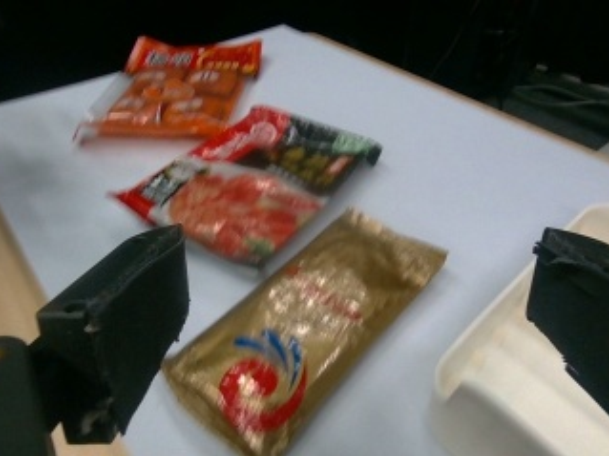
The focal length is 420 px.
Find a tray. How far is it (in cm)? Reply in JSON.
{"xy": [493, 424], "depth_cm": 17.3}
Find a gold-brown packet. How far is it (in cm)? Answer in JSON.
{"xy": [252, 376], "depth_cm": 23.8}
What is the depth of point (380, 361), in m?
0.272
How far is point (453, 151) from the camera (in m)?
0.450
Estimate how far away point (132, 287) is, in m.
0.063
